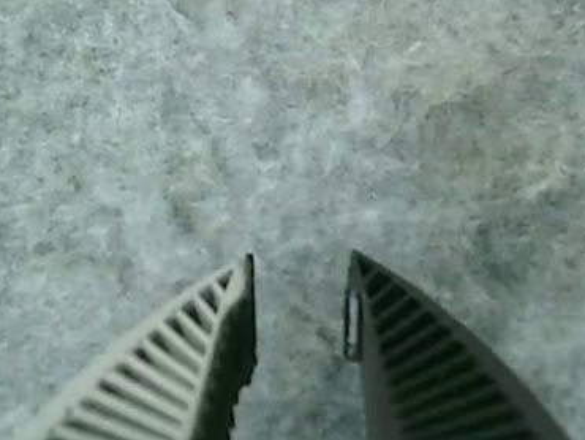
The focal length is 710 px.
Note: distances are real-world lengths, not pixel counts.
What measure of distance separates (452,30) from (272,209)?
0.212 feet

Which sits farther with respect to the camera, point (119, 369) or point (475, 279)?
point (475, 279)

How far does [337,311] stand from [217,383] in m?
0.050

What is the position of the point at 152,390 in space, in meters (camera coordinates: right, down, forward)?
(-0.019, 0.023, 0.101)

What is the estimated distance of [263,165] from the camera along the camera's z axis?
0.533 feet

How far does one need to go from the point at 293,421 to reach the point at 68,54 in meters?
0.098

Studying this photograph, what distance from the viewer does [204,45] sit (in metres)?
0.171

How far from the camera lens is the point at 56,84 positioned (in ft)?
0.550

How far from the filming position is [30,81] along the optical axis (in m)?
0.168

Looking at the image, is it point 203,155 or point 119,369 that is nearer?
point 119,369

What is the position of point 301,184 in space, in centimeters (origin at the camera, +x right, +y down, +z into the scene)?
(0.2, -0.8, 16.1)

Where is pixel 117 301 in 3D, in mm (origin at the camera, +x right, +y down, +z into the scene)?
(-36, 17, 153)

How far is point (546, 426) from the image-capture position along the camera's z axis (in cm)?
9.2

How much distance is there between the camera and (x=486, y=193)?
16.1 cm

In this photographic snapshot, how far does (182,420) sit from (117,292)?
0.207 ft

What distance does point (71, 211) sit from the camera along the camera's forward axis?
15.9cm

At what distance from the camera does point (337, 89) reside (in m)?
0.169

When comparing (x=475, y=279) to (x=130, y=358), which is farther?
(x=475, y=279)

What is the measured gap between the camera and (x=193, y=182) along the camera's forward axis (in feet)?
0.528
